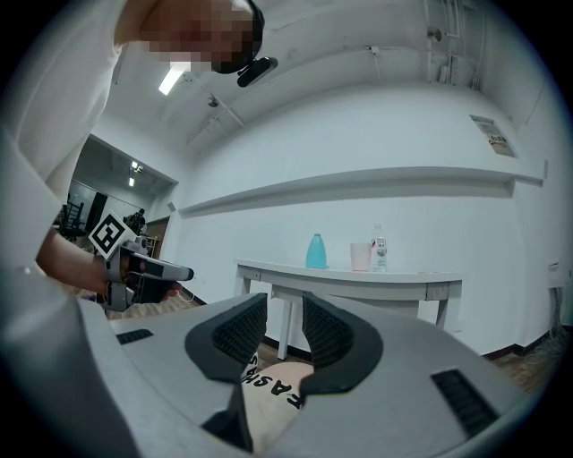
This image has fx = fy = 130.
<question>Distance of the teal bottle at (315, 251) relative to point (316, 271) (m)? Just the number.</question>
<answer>0.130</answer>
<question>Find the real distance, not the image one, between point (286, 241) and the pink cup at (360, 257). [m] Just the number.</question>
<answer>0.812</answer>
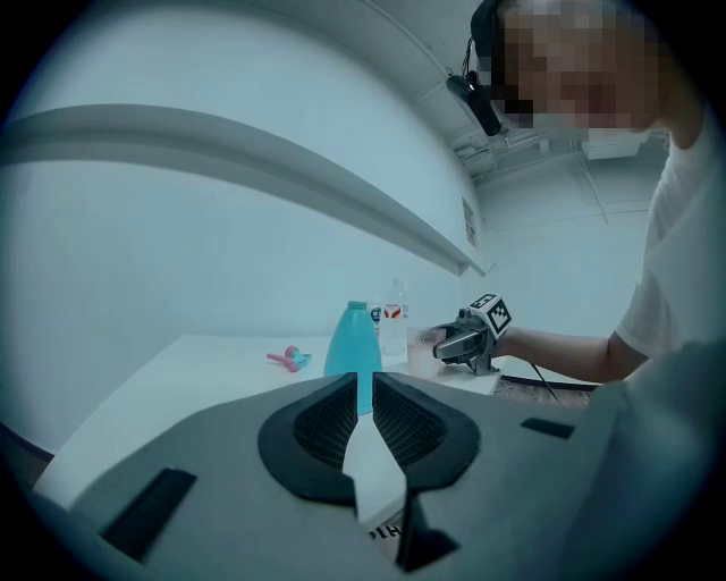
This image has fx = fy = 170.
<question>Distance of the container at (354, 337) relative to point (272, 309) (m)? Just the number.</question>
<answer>0.516</answer>
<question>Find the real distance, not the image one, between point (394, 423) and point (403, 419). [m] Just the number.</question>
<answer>0.011</answer>
